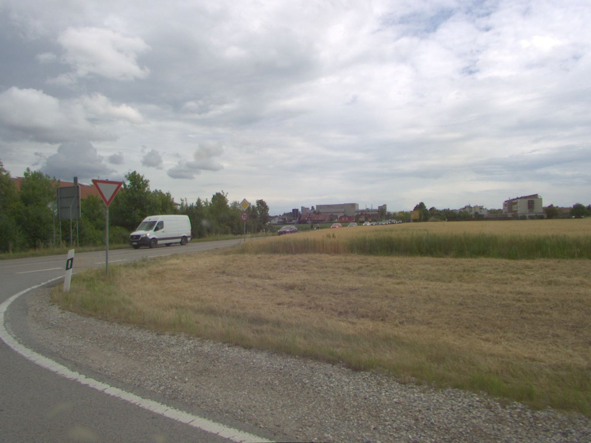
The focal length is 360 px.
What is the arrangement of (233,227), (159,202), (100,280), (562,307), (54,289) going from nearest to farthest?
(562,307)
(54,289)
(100,280)
(159,202)
(233,227)

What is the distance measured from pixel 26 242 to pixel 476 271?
33474mm

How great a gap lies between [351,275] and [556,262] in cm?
807

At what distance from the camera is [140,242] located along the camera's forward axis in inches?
1125

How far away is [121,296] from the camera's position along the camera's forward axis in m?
7.68

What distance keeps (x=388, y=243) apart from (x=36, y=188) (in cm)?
3520

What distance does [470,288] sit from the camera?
29.7 feet

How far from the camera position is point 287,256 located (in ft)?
55.5

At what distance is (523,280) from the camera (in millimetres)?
9949

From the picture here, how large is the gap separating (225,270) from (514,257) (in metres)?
11.7

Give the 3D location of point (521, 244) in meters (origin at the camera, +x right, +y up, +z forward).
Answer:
(9.67, -0.96, 15.69)

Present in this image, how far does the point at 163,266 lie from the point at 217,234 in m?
33.0

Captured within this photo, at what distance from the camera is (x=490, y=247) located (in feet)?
52.2

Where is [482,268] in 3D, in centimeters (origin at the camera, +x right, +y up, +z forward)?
(624, -150, 1217)

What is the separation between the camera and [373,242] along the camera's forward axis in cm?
1785

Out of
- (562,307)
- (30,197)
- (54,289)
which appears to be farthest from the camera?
(30,197)

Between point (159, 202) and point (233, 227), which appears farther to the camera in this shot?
point (233, 227)

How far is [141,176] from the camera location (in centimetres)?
4277

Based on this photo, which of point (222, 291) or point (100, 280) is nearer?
point (222, 291)

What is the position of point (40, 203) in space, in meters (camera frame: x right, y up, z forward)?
(-24.74, 1.67, 34.76)

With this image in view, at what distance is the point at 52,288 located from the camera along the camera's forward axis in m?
8.62

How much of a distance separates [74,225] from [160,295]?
31.6 m

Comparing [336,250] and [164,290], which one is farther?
[336,250]
